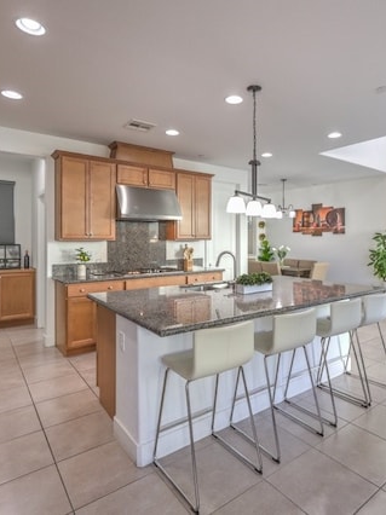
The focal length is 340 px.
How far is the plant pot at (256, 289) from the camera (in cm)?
288.3
